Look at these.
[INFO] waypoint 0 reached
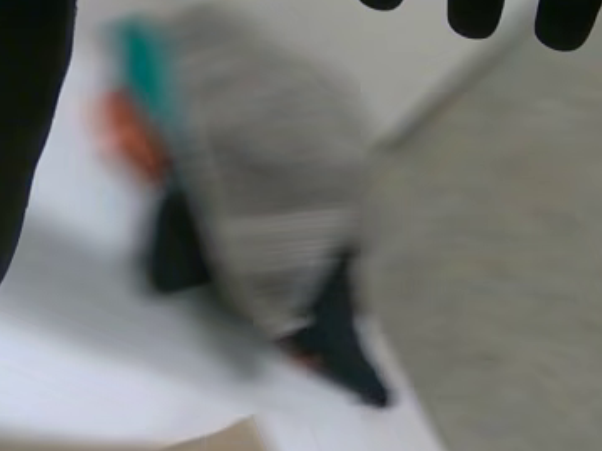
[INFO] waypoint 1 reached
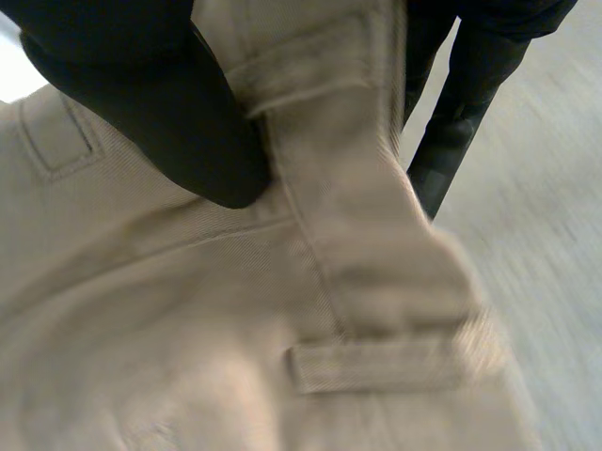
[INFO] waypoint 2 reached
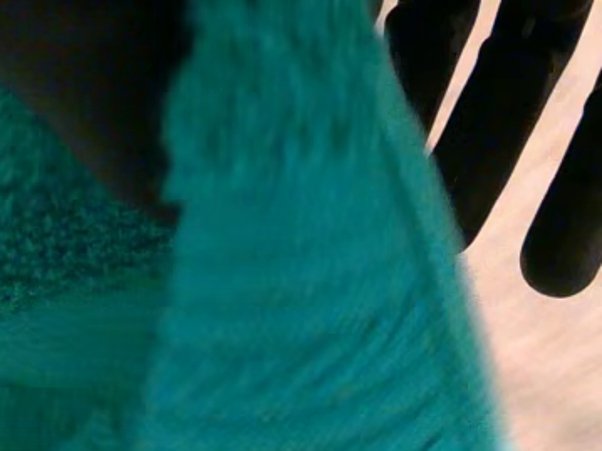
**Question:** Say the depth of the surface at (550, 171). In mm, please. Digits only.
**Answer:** 545

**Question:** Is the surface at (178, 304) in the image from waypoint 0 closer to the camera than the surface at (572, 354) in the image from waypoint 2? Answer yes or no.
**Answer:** yes

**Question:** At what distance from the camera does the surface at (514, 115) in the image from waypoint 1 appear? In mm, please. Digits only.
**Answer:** 631

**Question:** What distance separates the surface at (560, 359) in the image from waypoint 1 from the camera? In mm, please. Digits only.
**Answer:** 494

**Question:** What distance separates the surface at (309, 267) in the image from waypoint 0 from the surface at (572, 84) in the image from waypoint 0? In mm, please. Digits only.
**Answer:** 522

